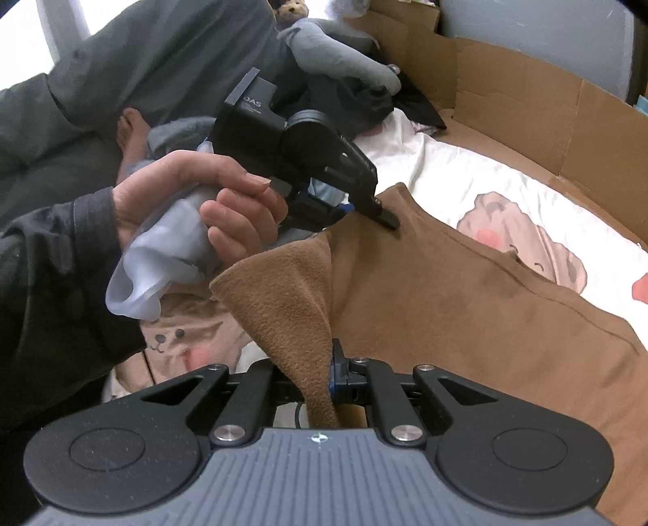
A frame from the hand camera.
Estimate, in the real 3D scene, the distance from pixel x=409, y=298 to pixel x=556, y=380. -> roughly 17.5 cm
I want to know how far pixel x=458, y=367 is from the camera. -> roughly 24.8 cm
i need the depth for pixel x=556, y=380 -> roughly 21.2 cm
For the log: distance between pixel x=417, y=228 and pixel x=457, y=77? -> roughly 49.6 cm
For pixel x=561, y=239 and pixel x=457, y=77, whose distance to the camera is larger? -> pixel x=457, y=77
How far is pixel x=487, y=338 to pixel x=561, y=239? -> roughly 21.9 cm
